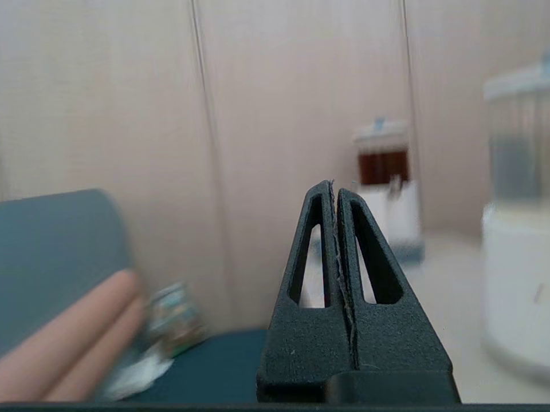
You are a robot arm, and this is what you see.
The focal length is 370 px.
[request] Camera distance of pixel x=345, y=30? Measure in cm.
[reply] 142cm, roughly.
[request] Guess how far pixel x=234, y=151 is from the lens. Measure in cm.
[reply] Close to 146cm.
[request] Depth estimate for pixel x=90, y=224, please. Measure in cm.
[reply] I'd estimate 123cm.
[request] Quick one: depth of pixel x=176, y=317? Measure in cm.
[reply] Around 145cm.
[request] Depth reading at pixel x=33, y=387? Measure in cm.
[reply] Its depth is about 75cm.
